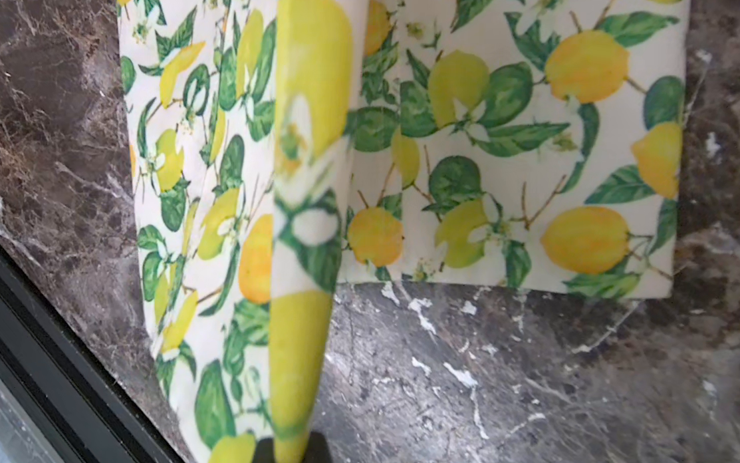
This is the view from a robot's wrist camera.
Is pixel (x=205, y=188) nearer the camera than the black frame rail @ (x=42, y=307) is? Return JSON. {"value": true}
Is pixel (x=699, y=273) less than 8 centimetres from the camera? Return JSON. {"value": false}
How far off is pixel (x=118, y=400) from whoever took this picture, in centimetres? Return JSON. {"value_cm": 22.6}
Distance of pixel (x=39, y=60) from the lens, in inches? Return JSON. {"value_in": 8.7}
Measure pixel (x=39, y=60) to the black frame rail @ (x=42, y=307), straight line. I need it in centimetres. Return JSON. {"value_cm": 13.4}
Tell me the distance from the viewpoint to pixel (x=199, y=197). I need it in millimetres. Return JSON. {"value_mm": 188}
